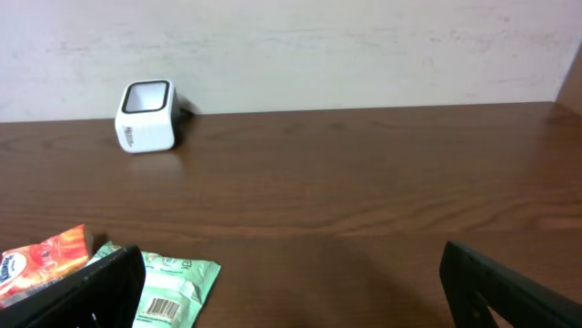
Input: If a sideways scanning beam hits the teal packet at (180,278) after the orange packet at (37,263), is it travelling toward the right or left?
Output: right
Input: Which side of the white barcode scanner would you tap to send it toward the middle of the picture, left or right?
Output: left
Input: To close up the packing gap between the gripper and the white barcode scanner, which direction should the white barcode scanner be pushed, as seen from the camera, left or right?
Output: right
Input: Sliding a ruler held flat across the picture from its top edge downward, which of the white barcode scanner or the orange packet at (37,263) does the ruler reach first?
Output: the white barcode scanner
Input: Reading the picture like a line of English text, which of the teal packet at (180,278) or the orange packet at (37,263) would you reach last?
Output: the teal packet
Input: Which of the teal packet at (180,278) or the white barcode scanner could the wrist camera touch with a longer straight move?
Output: the white barcode scanner
